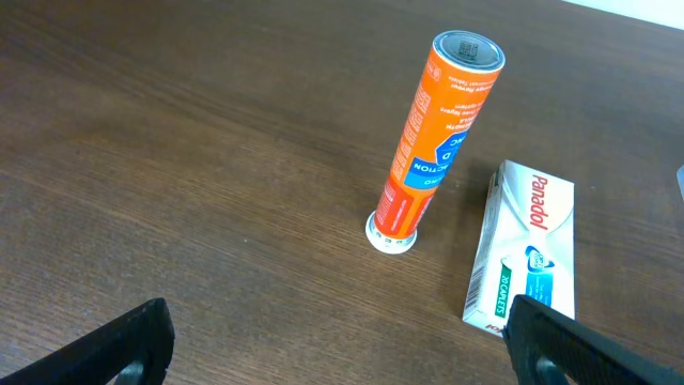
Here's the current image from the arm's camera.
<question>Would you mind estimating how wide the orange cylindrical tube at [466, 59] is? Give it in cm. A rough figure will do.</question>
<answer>About 3cm</answer>
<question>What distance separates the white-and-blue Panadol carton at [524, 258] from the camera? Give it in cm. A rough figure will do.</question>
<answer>About 21cm</answer>
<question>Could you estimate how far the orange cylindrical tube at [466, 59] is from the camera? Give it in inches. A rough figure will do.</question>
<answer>About 5in</answer>
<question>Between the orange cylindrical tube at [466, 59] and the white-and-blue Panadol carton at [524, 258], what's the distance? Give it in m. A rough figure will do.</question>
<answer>About 0.13m</answer>
